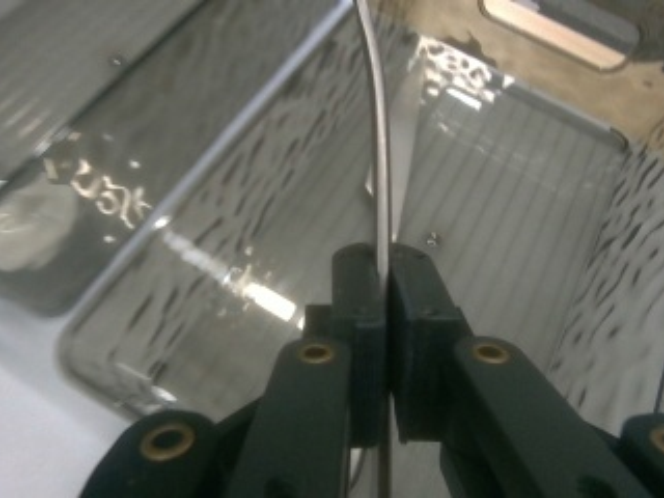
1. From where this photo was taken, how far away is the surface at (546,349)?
20.9 cm
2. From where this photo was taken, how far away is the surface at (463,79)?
27.0 cm
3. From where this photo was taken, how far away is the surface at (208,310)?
20.2 cm
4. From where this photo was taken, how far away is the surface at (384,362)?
7.7 cm
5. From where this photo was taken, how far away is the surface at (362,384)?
7.5 cm
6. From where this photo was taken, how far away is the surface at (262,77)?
24.8 cm
